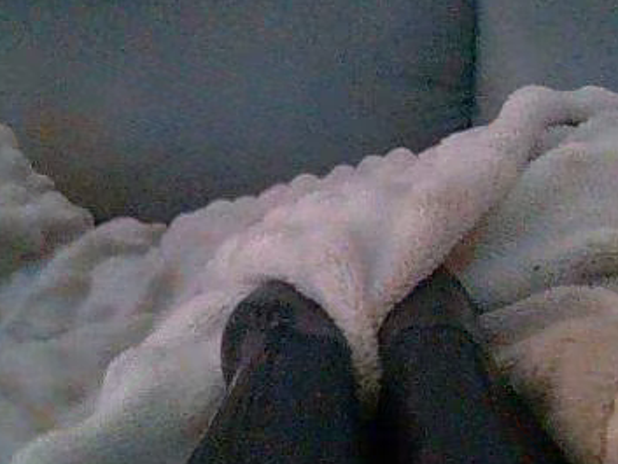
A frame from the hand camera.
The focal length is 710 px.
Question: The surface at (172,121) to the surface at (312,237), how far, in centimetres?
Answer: Approximately 60.0 centimetres.

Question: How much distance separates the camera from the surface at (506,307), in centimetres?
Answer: Approximately 10.0 centimetres.

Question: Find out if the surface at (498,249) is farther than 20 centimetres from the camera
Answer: Nope.

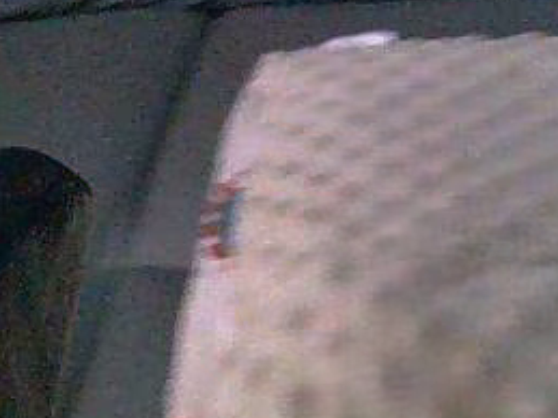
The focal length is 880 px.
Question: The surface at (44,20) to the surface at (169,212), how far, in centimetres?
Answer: Approximately 25.9 centimetres.

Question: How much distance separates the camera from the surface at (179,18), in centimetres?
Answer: Approximately 61.7 centimetres.

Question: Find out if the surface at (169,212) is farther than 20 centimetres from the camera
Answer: Yep.

